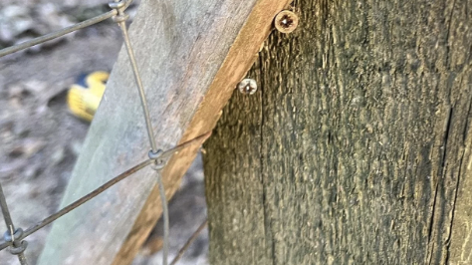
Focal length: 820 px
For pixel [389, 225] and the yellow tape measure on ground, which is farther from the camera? The yellow tape measure on ground is the more distant one.
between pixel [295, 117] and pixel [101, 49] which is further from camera It would be pixel [101, 49].
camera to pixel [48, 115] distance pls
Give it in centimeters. Somewhere near 125.1 centimetres.
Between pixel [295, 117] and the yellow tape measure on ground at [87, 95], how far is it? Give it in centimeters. Just about 69.9 centimetres.
